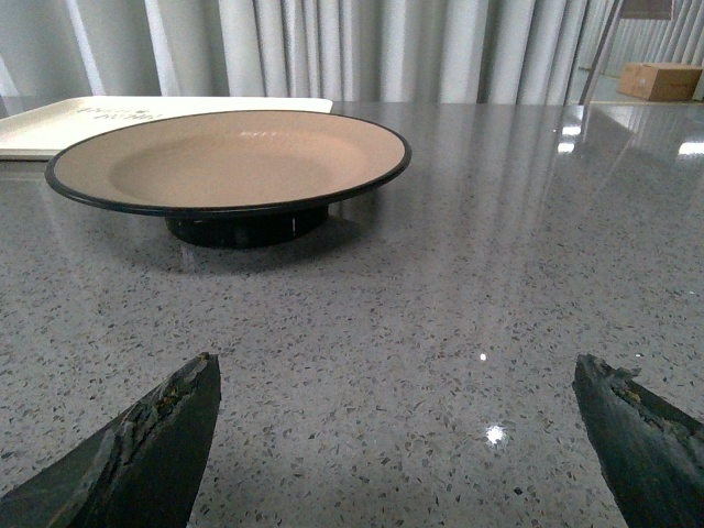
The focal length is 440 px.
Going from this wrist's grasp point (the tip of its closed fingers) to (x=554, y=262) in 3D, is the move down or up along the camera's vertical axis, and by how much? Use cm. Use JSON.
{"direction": "up", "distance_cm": 2.7}

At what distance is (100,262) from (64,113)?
0.46 m

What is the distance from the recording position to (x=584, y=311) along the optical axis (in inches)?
8.42

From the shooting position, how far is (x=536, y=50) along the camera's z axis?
0.67m

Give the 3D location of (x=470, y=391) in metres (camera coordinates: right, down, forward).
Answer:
(0.045, 0.047, 0.169)

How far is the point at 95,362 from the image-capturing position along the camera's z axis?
182 millimetres

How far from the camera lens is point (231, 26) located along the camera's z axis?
65.5 cm

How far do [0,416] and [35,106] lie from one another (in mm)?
673

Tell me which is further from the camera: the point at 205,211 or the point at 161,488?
the point at 205,211

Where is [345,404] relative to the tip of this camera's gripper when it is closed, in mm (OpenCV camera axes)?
(-10, 28, 63)

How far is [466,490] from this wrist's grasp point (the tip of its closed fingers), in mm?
63

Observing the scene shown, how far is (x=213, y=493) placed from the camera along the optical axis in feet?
0.44

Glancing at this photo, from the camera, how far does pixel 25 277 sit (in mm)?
240

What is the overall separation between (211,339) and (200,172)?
0.17 metres

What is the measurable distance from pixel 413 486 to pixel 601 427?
6.6 centimetres

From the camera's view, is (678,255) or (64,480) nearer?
(64,480)

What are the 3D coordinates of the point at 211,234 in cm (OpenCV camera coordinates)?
(-8.5, -2.1, 26.4)

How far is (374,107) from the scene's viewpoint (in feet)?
2.10

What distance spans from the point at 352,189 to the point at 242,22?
56.2 centimetres

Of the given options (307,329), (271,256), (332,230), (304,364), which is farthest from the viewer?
(332,230)

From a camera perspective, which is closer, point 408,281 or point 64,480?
point 64,480

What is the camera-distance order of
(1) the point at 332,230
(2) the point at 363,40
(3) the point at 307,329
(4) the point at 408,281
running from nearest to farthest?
(3) the point at 307,329 < (4) the point at 408,281 < (1) the point at 332,230 < (2) the point at 363,40

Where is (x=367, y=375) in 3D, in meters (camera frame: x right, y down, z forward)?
(0.006, 0.043, 0.176)

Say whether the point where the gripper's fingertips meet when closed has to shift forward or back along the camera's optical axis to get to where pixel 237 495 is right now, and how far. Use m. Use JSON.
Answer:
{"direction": "forward", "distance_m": 0.032}

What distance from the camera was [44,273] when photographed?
24.3cm

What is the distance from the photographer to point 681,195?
0.35 meters

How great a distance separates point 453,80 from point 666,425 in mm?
708
